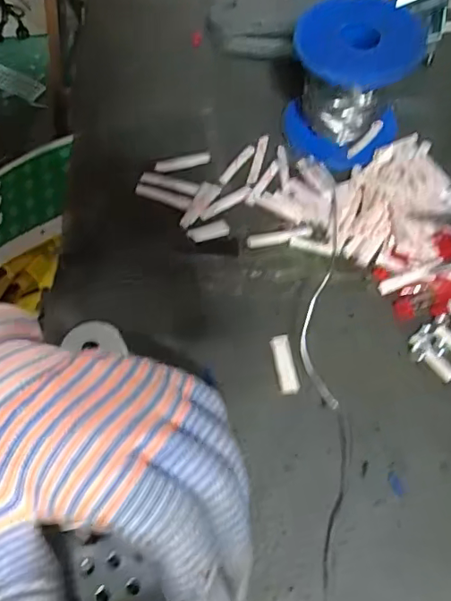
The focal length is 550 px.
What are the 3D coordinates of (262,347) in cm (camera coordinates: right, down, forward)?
(1.8, 2.3, 26.4)

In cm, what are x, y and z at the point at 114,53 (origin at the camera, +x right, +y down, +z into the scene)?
(-7.1, -15.8, 35.3)

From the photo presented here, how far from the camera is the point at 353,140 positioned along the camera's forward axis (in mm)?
319

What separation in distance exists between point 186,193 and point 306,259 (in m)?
0.077

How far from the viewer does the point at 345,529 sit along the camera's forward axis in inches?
8.95

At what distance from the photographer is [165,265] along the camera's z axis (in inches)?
11.43

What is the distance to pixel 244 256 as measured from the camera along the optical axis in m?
0.289

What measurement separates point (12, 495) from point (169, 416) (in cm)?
5.8

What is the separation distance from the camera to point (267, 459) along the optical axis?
241 mm

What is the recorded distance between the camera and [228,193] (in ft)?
1.015

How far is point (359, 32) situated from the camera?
0.286m

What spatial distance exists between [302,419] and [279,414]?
0.034ft

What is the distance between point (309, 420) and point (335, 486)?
3.0 centimetres

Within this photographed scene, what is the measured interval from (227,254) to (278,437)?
10.0 centimetres

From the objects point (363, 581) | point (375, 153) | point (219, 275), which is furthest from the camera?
point (375, 153)

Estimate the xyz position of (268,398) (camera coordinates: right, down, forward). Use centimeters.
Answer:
(2.0, 4.6, 25.4)

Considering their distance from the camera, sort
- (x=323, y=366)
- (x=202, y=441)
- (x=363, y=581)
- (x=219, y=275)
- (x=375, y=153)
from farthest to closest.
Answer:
(x=375, y=153), (x=219, y=275), (x=323, y=366), (x=363, y=581), (x=202, y=441)

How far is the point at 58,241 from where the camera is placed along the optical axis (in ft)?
0.992

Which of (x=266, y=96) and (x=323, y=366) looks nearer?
(x=323, y=366)

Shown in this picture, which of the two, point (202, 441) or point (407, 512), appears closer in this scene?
point (202, 441)

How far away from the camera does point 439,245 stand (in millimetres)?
291

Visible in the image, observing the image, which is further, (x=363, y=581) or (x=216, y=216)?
(x=216, y=216)

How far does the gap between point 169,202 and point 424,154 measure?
0.487ft
